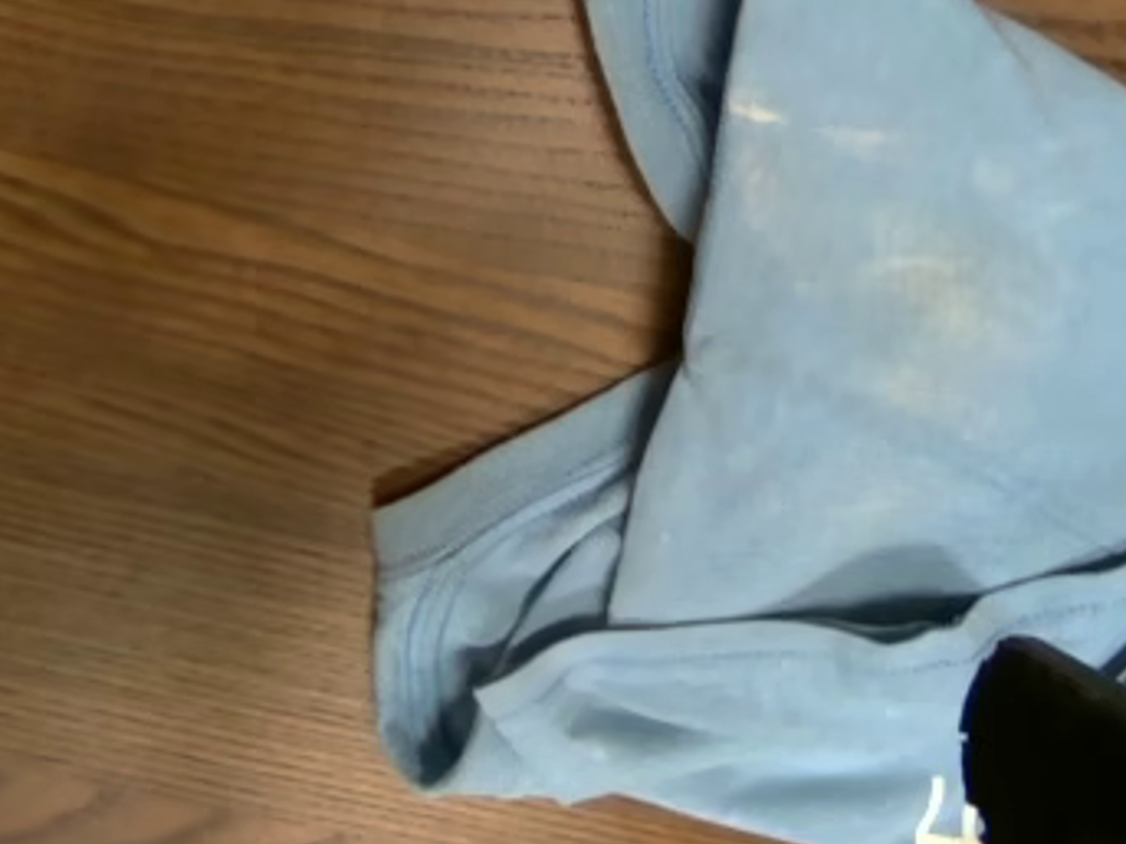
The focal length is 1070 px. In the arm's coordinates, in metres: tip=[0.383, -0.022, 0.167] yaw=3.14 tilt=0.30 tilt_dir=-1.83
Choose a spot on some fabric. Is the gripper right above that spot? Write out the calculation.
Fabric: pixel (1061, 408)
Spot straight below the gripper: (414, 316)
Offset right in the image ≈ 0.159 m
Offset up in the image ≈ -0.020 m
Image right, in the arm's axes = (cos(yaw), sin(yaw)) = (cos(3.14), sin(3.14)) = (-1.000, 0.002)
Image up, in the arm's axes = (-sin(yaw), cos(yaw)) = (-0.002, -1.000)
Move = offset right · image right + offset up · image up = 0.159 · (-1.000, 0.002) + (-0.020) · (-0.002, -1.000) = (-0.159, 0.020) m
New position = tip + move = (0.383, -0.022) + (-0.159, 0.020) = (0.224, -0.002) m
Length of the move = √((-0.159)² + 0.020²) = 0.160 m
Lined up (within 0.02 m)? 0.160 ≥ 0.02, so no
